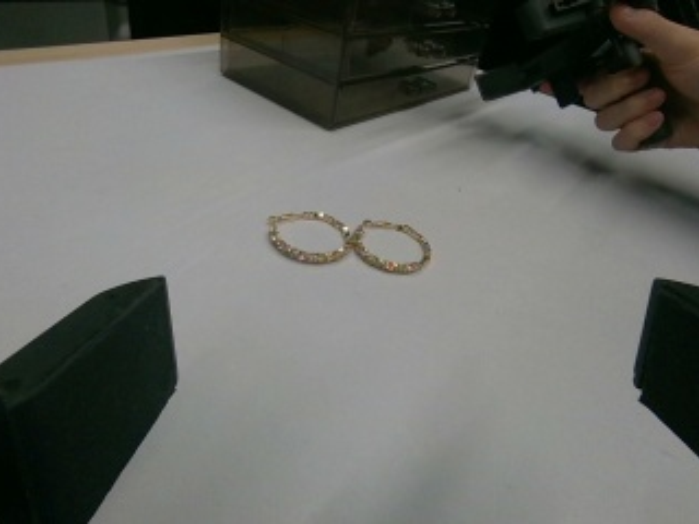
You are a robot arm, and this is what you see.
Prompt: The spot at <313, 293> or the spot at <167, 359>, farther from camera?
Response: The spot at <313, 293>

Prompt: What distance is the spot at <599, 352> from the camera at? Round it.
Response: 22 cm

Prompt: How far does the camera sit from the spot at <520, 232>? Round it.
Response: 30 cm

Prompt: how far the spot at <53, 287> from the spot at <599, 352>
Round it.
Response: 25 cm

